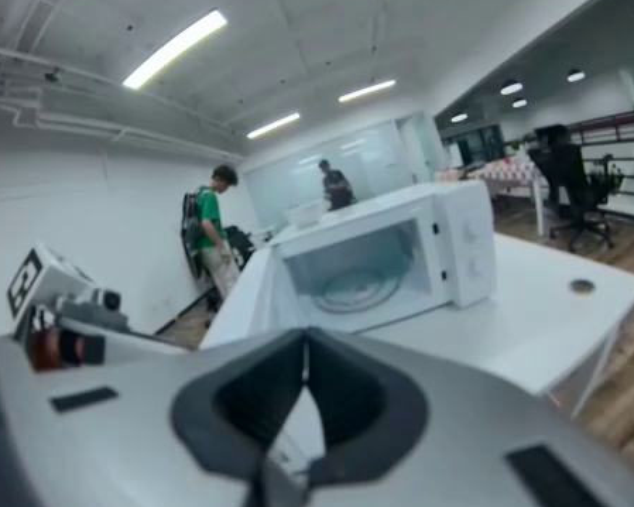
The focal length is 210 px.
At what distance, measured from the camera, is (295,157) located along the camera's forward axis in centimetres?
505.5

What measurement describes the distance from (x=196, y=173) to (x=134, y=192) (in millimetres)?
1683

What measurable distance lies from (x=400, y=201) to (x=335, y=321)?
29.8 cm

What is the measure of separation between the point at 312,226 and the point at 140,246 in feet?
10.620

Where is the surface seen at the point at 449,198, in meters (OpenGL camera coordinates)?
(0.238, 0.092, -0.338)

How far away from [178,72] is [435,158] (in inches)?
232.42

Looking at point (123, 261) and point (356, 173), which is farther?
point (356, 173)

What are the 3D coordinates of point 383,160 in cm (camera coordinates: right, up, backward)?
(169.8, 230.7, -491.0)

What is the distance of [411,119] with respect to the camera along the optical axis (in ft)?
15.614

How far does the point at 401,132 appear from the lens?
15.951 ft

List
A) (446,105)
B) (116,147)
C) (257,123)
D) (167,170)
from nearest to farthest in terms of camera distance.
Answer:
1. (116,147)
2. (167,170)
3. (446,105)
4. (257,123)

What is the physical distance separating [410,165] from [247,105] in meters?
4.269

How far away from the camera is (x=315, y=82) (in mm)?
3772

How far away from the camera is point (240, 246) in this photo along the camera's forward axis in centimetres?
359.3

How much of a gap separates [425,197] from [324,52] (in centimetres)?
465.0

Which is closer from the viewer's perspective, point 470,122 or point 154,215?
point 154,215

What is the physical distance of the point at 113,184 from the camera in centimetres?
213.1

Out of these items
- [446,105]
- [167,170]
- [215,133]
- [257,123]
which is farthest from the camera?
[257,123]

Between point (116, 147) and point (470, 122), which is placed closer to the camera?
point (116, 147)

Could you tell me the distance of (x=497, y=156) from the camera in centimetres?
353.3

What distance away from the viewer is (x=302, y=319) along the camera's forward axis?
1.548 feet

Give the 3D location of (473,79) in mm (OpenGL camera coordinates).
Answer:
(2831, 2918, -2511)

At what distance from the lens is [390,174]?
498.9 cm
